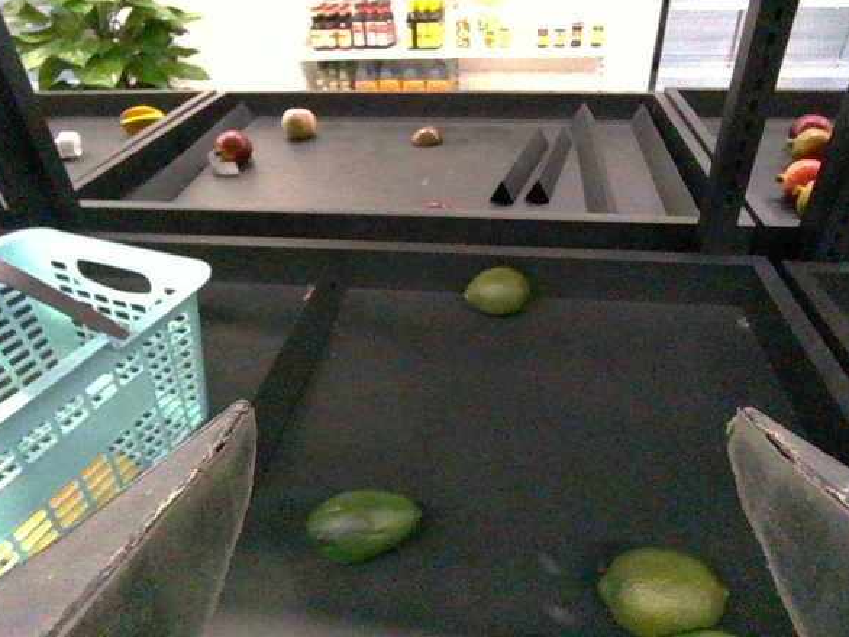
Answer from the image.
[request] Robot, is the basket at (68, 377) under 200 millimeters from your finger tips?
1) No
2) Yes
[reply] 1)
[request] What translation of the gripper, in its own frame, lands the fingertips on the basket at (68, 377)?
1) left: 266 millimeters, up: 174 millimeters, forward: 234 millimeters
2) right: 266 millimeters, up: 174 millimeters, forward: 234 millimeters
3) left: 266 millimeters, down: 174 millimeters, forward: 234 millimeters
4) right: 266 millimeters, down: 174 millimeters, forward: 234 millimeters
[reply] 3)
